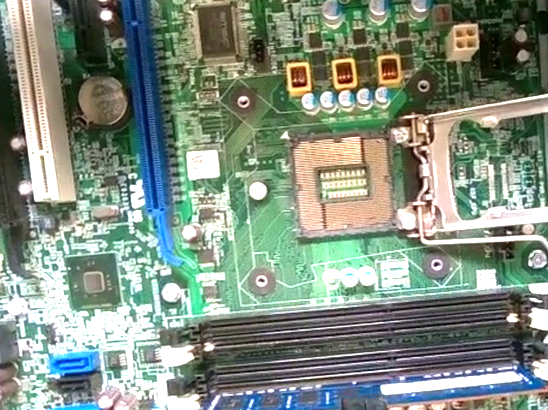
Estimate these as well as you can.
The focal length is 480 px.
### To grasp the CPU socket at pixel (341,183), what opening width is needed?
approx. 0.040 metres

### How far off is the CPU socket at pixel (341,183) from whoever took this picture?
approx. 0.200 metres

